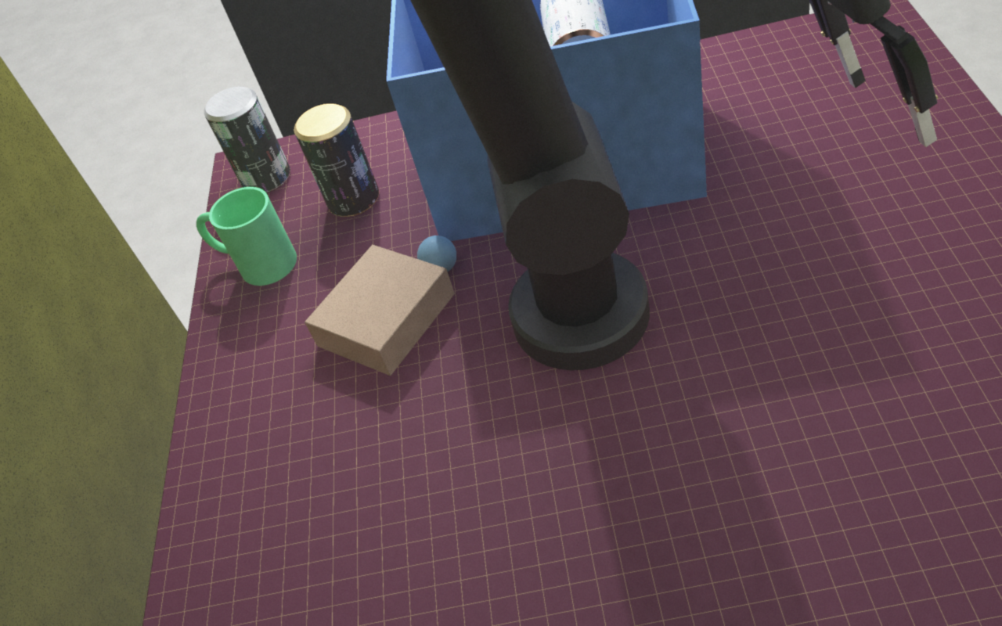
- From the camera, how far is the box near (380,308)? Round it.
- I'd estimate 96 centimeters.
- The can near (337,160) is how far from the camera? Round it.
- It's 106 centimeters away.
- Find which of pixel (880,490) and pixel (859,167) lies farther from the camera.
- Pixel (859,167) is further away.
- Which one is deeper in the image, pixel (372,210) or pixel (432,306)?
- Pixel (372,210) sits farther back.
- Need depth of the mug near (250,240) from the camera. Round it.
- Close to 103 centimeters.
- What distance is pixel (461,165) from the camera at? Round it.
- Estimated at 99 centimeters.
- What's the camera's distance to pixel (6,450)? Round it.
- The camera is 99 centimeters from pixel (6,450).
